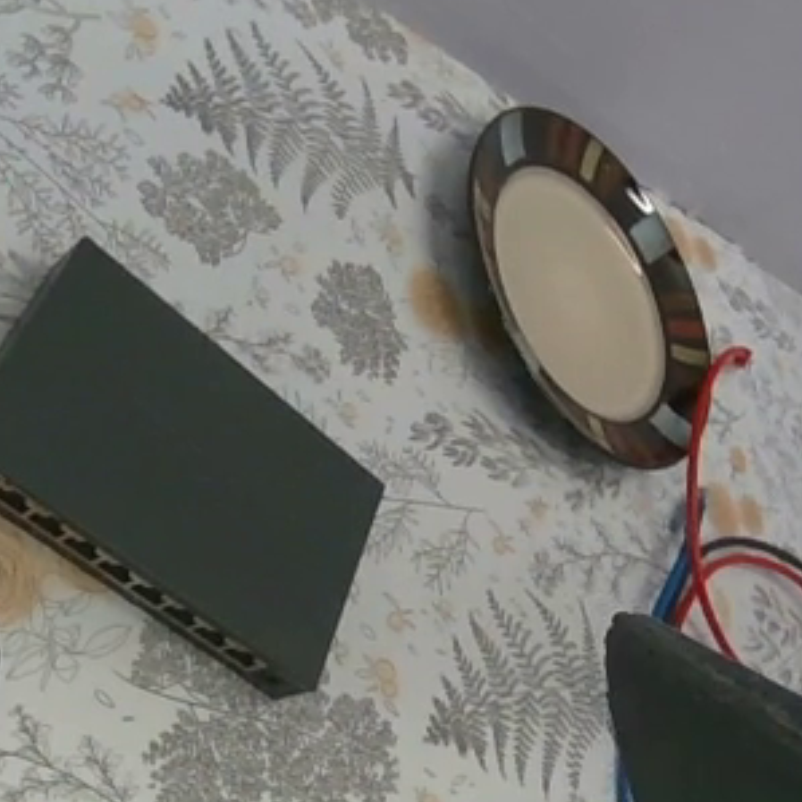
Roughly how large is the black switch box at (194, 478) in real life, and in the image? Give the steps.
True size ≈ 15.9 cm
Endpoints: (1, 348), (351, 583)
Size in the image = √((351 − 1)² + (583 − 348)²) = 422 px
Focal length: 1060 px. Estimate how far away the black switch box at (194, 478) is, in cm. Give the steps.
Distance from the camera = focal length × true size / size in the image = 1060 × 15.9 / 422 = 39.9 cm
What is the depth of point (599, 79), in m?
0.66
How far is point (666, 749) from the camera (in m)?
0.12
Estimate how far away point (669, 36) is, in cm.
63.1
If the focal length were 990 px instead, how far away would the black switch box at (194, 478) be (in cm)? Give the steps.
Distance from the camera = focal length × true size / size in the image = 990 × 15.9 / 422 = 37.3 cm
